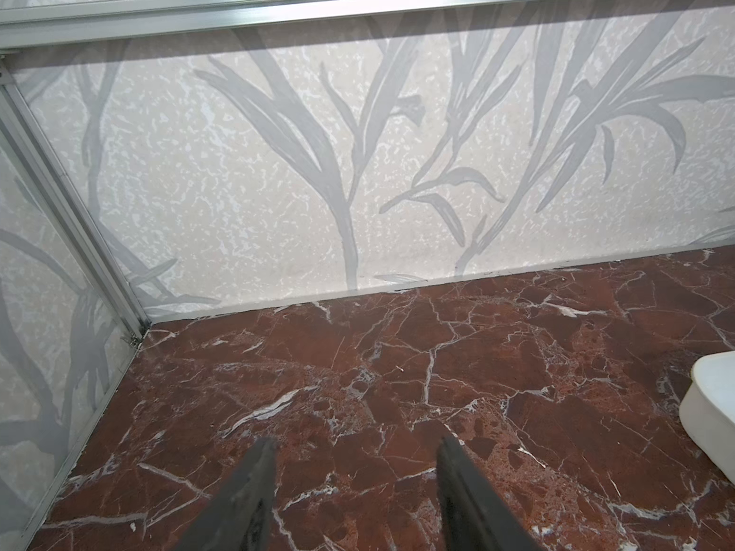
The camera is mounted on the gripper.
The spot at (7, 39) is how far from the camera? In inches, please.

Approx. 12.9 in

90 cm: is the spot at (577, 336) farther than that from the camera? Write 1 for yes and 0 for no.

0

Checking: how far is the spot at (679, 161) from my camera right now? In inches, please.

Approx. 22.1 in

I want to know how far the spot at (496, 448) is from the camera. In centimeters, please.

Approx. 35.1 cm

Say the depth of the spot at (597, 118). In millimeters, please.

Approx. 502 mm

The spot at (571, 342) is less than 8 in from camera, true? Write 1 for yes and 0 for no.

0

